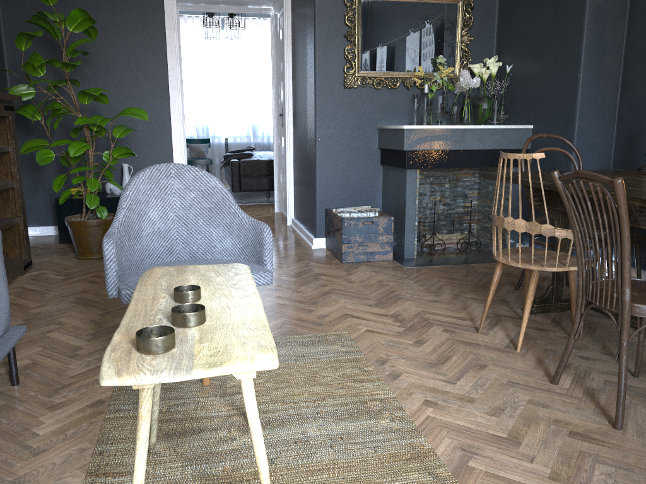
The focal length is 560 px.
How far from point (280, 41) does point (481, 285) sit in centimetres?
389

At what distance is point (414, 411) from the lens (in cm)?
192

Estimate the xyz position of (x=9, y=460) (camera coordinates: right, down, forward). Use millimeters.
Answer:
(-922, 616, 1643)

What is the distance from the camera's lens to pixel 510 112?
4378 millimetres

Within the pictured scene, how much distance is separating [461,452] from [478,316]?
1298mm

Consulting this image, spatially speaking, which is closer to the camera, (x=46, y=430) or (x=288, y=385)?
(x=46, y=430)

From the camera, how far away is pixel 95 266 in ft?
13.0

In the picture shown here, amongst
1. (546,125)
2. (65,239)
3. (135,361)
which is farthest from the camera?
(65,239)

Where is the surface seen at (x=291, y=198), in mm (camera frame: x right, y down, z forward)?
(-316, -524, 5556)

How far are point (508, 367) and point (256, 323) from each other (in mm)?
1441

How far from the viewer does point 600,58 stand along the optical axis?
3559mm

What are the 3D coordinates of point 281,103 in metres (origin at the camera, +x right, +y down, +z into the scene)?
(-0.47, -1.64, 6.21)

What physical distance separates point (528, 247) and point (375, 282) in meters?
1.06

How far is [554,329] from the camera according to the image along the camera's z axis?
270cm

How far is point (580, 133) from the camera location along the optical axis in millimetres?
3639

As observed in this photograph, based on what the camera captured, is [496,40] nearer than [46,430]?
No

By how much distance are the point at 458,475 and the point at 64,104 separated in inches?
147

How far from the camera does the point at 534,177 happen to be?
262 cm

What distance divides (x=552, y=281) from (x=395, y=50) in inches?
91.3

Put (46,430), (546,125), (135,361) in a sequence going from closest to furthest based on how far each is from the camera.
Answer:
(135,361) < (46,430) < (546,125)

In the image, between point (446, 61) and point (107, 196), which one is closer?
point (446, 61)

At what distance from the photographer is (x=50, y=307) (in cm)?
306

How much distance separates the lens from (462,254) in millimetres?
4295
